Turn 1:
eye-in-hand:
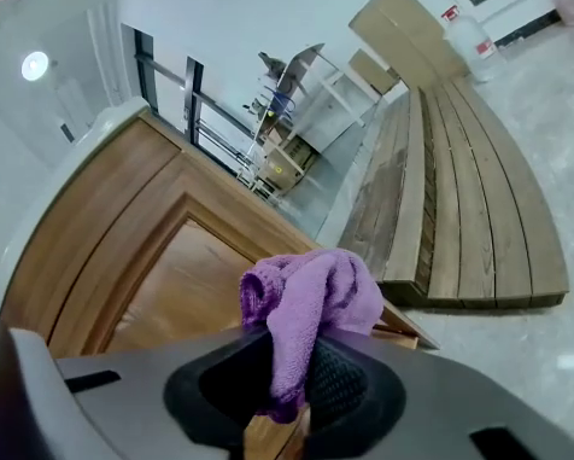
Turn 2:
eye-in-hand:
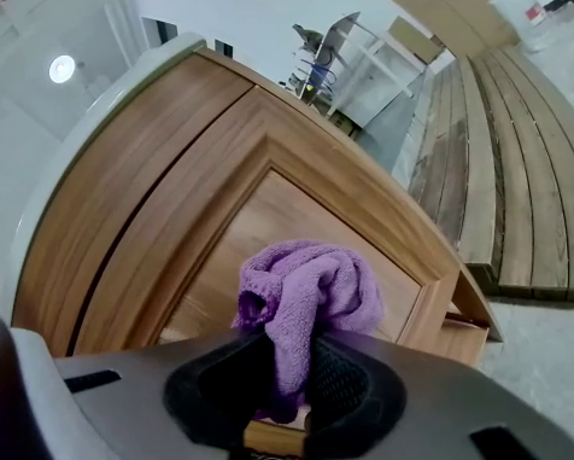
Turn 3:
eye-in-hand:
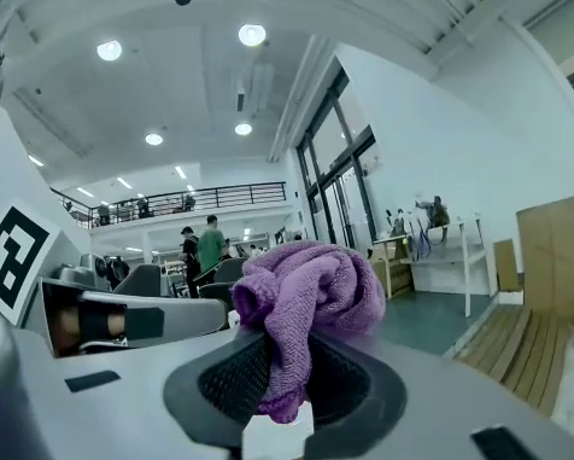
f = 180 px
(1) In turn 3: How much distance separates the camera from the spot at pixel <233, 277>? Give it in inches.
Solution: 66.9
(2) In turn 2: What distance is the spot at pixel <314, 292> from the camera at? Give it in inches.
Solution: 3.5
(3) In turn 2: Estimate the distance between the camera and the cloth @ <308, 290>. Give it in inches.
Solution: 3.5
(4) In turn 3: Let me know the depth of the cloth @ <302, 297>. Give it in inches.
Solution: 3.3
